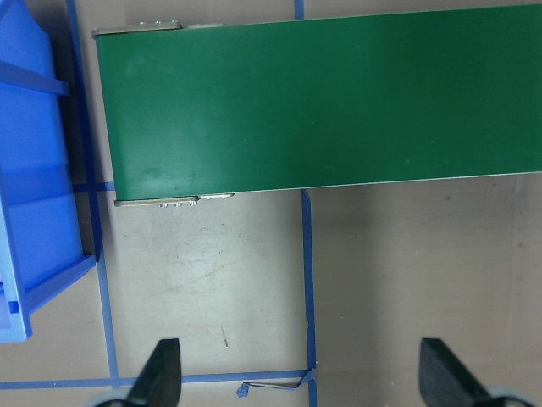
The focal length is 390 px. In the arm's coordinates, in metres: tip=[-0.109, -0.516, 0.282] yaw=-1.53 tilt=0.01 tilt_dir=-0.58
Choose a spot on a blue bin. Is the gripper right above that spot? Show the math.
Blue bin: at (42, 259)
Where the gripper would land: (284, 228)
Gap right in the picture ≈ -0.230 m
Gap up in the picture ≈ -0.009 m
Picture right, in the arm's axes = (cos(yaw), sin(yaw)) = (cos(-1.53), sin(-1.53)) = (0.041, -0.999)
Picture up, in the arm's axes = (-sin(yaw), cos(yaw)) = (0.999, 0.041)
Move = gap right × picture right + gap up × picture up = -0.230 × (0.041, -0.999) + (-0.009) × (0.999, 0.041) = (-0.018, 0.229) m
Target = tip + move = (-0.109, -0.516) + (-0.018, 0.229) = (-0.127, -0.287) m
Distance to move = √((-0.018)² + 0.229²) = 0.230 m
Lined up (within 0.02 m)? 0.230 ≥ 0.02, so no
